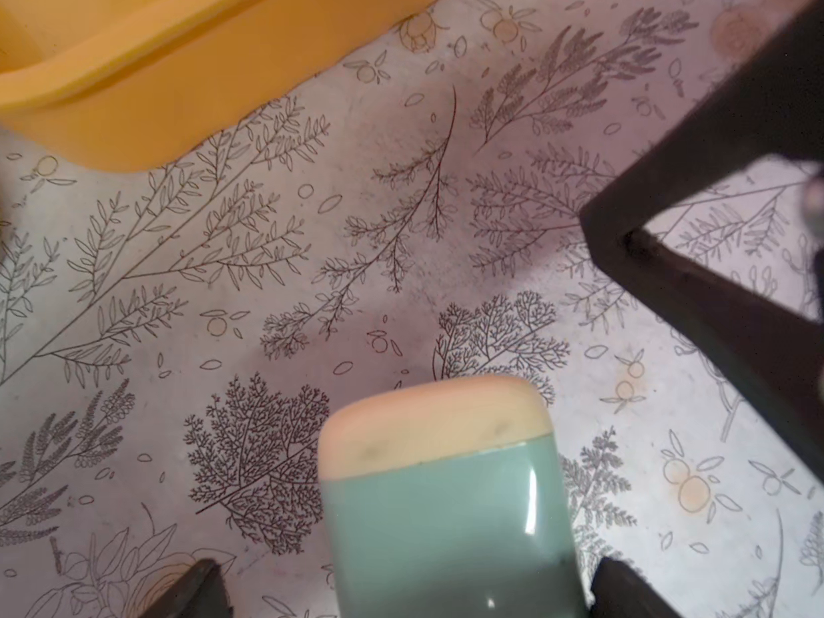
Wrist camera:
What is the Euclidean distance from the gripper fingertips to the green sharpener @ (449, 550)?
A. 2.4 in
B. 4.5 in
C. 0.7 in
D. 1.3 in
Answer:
C. 0.7 in
